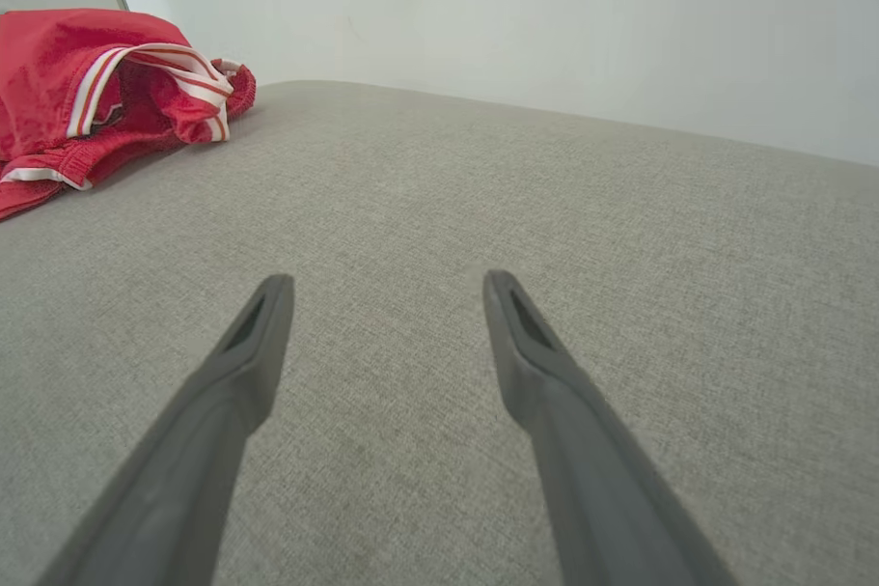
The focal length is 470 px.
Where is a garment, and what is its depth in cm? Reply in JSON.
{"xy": [77, 103], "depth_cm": 31.9}
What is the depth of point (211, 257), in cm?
24.7
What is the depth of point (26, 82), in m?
0.310
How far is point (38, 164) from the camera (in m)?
0.316
